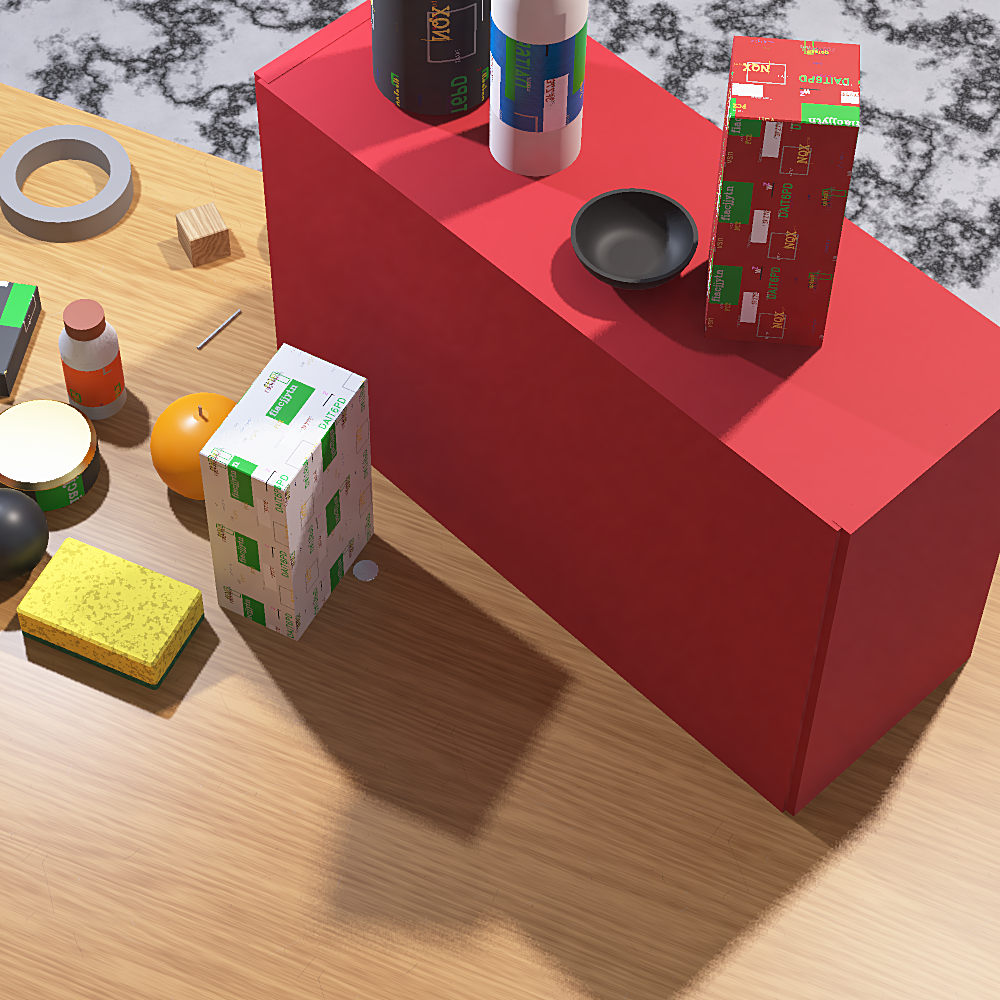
more remote of the can at (48, 452) and the box at (781, 188): the can
more remote of pixel (399, 411) and pixel (10, 105): pixel (10, 105)
more remote of pixel (261, 357) and pixel (130, 995): pixel (261, 357)
